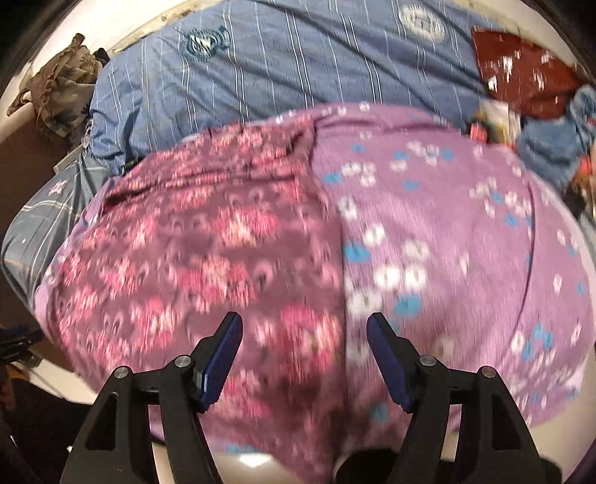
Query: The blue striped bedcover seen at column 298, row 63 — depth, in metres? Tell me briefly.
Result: Looks like 0.367 m.
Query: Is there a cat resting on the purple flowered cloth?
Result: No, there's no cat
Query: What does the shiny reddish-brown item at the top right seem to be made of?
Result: Thin, glossy plastic
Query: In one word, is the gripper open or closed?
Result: Open
